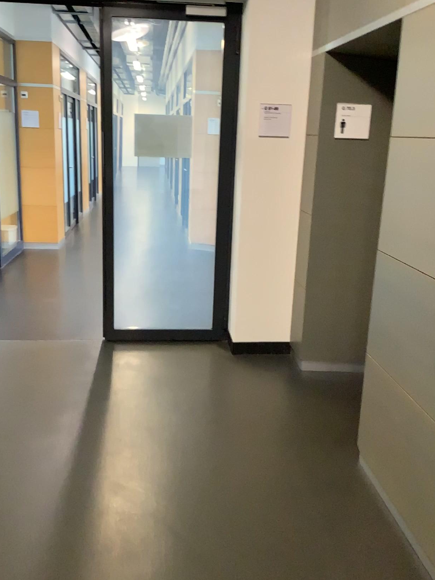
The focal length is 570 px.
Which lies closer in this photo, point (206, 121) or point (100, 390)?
point (100, 390)

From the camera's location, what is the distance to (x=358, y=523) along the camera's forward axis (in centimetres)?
244

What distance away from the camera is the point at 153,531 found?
92.1 inches

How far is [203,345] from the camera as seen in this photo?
4348 mm

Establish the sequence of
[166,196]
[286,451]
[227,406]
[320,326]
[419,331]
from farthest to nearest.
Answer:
[166,196] → [320,326] → [227,406] → [286,451] → [419,331]

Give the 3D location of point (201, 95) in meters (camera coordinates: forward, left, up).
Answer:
(3.96, 0.11, 1.38)

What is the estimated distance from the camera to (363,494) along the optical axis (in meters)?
2.63

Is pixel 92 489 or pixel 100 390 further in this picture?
pixel 100 390

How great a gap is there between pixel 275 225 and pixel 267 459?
1700 mm

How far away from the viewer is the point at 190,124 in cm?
400

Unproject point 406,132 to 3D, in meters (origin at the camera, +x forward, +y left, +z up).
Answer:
(2.18, -0.73, 0.61)

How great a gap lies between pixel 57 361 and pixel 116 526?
1.76 meters

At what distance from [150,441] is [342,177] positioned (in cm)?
199

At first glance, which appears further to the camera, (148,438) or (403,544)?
(148,438)

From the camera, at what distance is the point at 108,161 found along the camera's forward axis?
4.07m

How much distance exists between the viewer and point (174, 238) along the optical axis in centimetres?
425

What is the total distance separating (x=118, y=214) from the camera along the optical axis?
13.7 ft

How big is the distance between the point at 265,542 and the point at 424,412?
2.68 feet

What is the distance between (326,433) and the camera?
3.14 m

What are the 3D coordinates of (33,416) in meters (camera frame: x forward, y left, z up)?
(3.16, 1.02, -0.70)

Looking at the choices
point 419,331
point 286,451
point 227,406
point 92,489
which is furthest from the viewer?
point 227,406

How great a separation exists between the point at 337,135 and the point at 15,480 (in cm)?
264

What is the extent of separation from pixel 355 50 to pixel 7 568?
312cm
